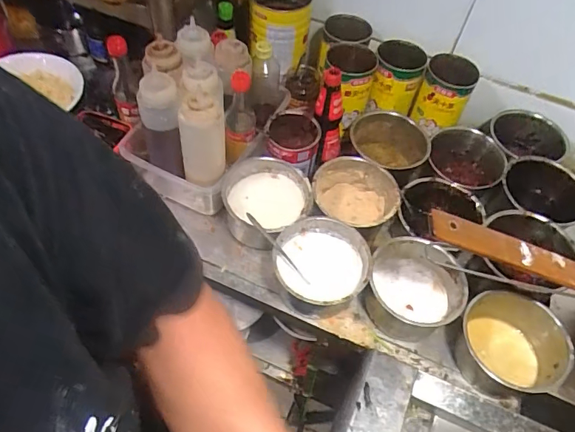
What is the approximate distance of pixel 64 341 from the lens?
10.45 inches

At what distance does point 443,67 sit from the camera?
35.38 inches

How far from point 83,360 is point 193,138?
0.492 m

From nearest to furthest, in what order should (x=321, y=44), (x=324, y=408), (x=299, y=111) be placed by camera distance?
(x=299, y=111) → (x=321, y=44) → (x=324, y=408)

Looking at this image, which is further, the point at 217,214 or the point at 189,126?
the point at 217,214

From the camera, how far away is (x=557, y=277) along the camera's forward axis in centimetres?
57.1

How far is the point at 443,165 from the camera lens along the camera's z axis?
98.9 cm

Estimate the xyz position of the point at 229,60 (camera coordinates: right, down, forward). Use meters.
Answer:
(-0.100, -0.268, 0.783)

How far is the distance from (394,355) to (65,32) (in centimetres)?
101.2

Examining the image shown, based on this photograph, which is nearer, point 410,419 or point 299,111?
point 410,419

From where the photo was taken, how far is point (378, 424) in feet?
2.175

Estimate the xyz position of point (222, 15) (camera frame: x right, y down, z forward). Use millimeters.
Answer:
(-135, -413, 941)

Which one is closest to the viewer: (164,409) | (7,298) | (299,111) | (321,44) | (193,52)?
(7,298)

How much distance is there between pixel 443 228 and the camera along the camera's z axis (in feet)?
1.744

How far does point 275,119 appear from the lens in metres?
0.899

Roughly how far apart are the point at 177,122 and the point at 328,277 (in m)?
0.359

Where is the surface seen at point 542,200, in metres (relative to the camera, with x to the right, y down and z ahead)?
(0.491, -0.031, 0.878)

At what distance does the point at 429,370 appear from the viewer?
72.4 cm

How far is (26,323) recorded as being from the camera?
244 mm

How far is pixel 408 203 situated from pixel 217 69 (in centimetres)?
42.1

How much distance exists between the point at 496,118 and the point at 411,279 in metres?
0.435

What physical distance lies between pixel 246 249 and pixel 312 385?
41.8 centimetres

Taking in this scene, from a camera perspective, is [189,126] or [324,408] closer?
[189,126]
